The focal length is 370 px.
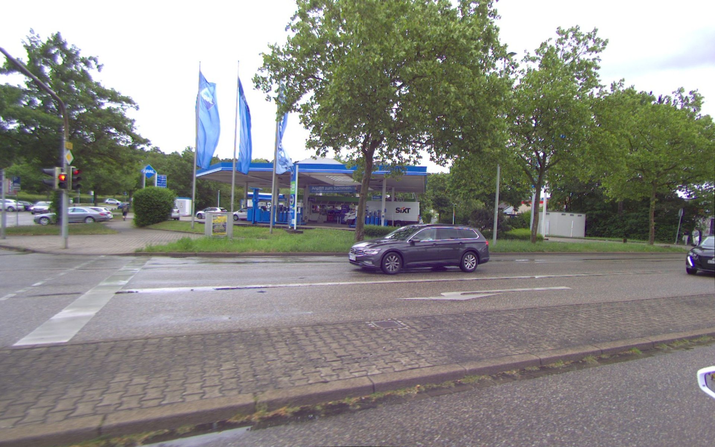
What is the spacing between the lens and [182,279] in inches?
314

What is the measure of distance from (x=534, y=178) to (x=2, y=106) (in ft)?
93.2

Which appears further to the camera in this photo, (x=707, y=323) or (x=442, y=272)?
(x=442, y=272)

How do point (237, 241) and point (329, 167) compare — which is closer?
point (237, 241)

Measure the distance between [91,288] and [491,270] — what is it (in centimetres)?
994

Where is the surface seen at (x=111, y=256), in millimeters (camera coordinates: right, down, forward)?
(-7767, 916, 11452)

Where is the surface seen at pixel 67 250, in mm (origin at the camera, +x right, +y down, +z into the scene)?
(-10240, 802, 12822)

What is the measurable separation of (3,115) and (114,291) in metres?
19.5

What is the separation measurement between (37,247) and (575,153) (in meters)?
24.0

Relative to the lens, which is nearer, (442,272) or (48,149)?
(442,272)

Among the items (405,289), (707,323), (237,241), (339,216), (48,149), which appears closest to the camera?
(707,323)

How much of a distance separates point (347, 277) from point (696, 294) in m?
7.51

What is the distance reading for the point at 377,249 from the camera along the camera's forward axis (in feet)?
34.8

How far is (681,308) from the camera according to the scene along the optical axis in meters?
6.36

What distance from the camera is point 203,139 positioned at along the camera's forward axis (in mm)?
23498

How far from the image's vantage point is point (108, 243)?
14.6 meters

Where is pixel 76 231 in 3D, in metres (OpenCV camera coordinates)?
(-14.56, 0.28, 18.79)

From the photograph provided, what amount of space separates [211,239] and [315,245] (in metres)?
4.24

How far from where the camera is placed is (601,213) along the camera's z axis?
44.7 m

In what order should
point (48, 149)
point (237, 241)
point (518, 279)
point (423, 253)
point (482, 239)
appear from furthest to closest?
point (48, 149) > point (237, 241) > point (482, 239) > point (423, 253) > point (518, 279)

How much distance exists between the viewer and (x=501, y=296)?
7.27m

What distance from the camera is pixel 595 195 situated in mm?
45622

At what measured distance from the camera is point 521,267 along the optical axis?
12255 mm
